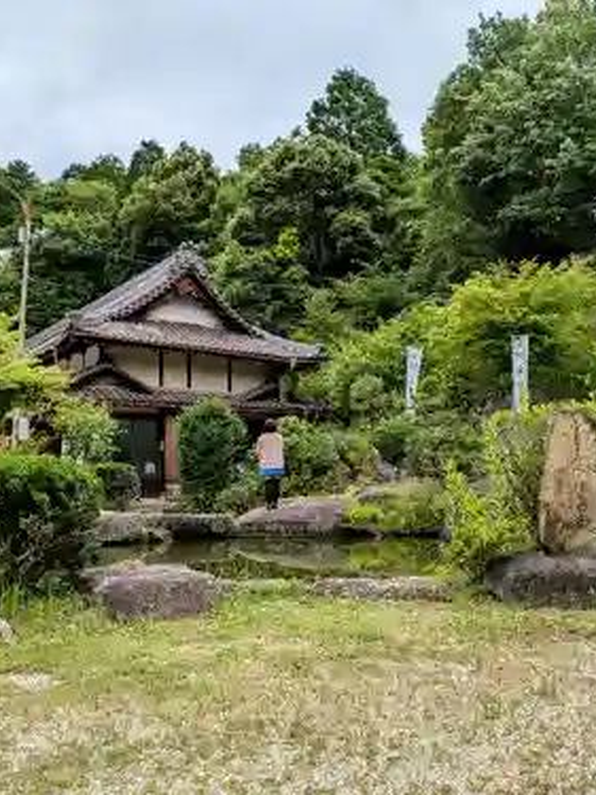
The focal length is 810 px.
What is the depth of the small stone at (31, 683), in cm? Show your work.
Endpoints: (5, 681), (59, 681)
Actual span ≈ 30.7 cm
Apparent span = 59 - 5 = 54 px
Distance from the camera = focal length * actual span / apparent span = 810 * 30.7 / 54 = 460.5 cm
